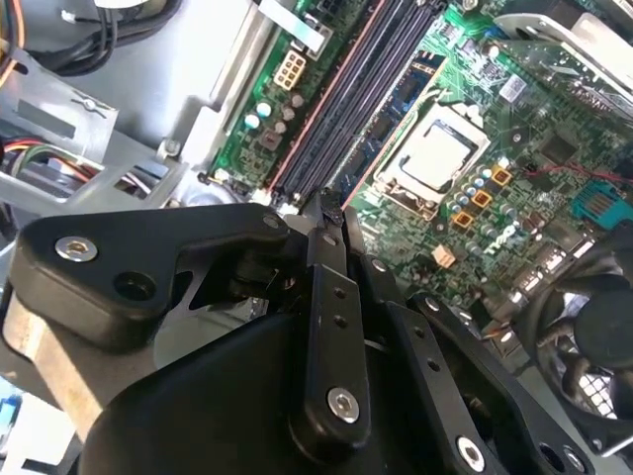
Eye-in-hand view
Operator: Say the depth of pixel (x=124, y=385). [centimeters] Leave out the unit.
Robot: 6.3
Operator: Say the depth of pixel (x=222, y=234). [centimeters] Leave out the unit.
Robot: 9.6
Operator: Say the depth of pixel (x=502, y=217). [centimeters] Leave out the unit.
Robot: 27.6
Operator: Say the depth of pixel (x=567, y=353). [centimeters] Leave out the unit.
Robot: 21.7
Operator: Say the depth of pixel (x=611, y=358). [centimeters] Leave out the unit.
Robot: 19.5
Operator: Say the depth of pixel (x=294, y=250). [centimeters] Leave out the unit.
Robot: 11.5
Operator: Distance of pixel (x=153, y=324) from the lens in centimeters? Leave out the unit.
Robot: 6.8
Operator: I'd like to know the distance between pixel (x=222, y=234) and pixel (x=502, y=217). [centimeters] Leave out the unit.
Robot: 23.8
